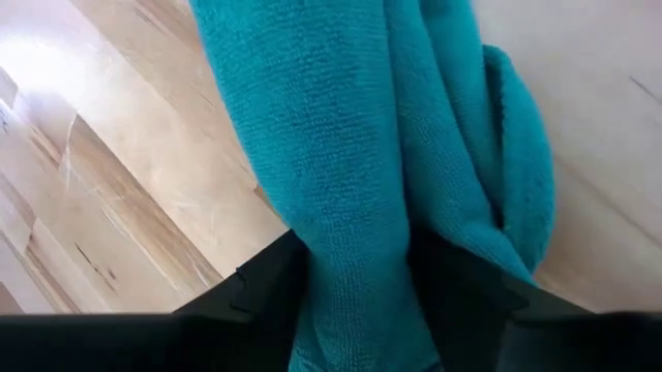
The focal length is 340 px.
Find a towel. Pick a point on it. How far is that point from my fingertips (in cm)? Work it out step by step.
Where the fingertips would meet: pixel (363, 244), depth ≈ 10.9 cm
Towel: pixel (341, 124), depth ≈ 7.9 cm
Forward = object depth − fingertip depth = 7.9 − 10.9 = -3.0 cm
Right of the fingertips ≈ -0.8 cm
Down from the fingertips ≈ -3.3 cm
Straight-line distance = √(forward² + right² + down²) = √((-3.0)² + (-0.8)² + (-3.3)²) = 4.5 cm
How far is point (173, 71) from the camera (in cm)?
14.7
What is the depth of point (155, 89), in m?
0.153
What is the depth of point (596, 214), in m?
0.094
